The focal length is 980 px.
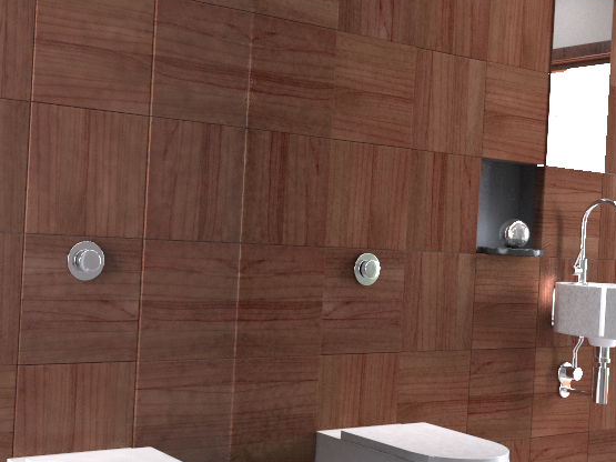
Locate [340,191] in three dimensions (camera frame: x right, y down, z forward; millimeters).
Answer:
(77, -94, 2364)

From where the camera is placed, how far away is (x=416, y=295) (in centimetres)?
213

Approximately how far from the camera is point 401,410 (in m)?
2.15

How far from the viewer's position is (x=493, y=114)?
198cm

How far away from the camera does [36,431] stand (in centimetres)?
238

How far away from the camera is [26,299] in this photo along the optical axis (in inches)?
93.0

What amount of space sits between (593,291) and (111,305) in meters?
1.25

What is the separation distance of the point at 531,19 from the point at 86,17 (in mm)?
1117

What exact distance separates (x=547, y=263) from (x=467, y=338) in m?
0.25

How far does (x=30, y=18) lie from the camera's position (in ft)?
7.72

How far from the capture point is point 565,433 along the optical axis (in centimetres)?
180

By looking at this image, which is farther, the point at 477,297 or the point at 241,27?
the point at 241,27

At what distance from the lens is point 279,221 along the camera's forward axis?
257 centimetres

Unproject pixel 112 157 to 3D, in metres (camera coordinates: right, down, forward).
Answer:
(-0.50, -0.19, 2.49)

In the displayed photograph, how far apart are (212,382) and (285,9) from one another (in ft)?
3.33

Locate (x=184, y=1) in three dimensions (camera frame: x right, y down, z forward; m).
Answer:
(-0.32, -0.60, 2.59)

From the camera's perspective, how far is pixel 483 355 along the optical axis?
1.97 metres

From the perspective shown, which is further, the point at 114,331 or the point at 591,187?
the point at 114,331

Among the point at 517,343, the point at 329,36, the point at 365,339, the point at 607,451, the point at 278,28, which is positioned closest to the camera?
the point at 607,451

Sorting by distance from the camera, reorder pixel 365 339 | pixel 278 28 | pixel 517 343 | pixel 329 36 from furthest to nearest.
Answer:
pixel 278 28 → pixel 329 36 → pixel 365 339 → pixel 517 343

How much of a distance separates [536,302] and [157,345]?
110cm

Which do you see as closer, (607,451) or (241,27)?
(607,451)

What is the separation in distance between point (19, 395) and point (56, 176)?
540 mm
